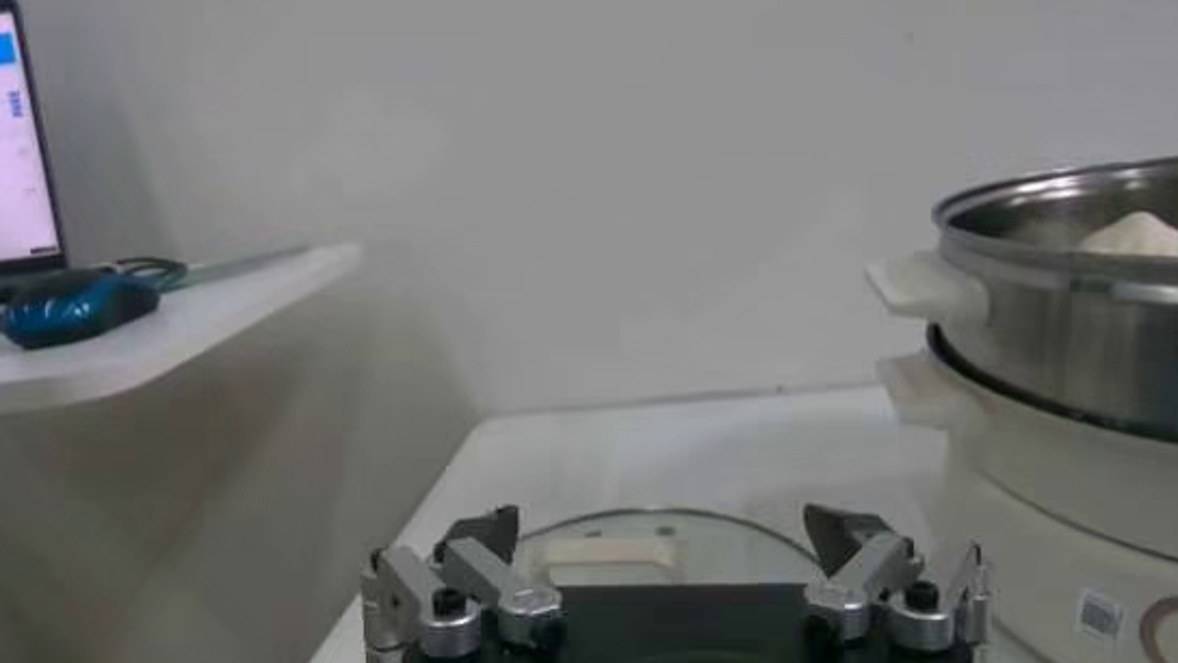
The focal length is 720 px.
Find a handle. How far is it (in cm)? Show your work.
Position in the image: (925, 291)
Opposite edges: (873, 287), (984, 287)
Size in the image = 984 − 873 = 111 px
Real size ≈ 5.5 cm
Distance from the camera = focal length × real size / size in the image = 720 × 5.5 / 111 = 35.7 cm
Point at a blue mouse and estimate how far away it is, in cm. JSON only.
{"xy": [79, 304], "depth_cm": 41.2}
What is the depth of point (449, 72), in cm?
67.5
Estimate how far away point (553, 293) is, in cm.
73.7
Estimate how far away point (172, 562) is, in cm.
91.1
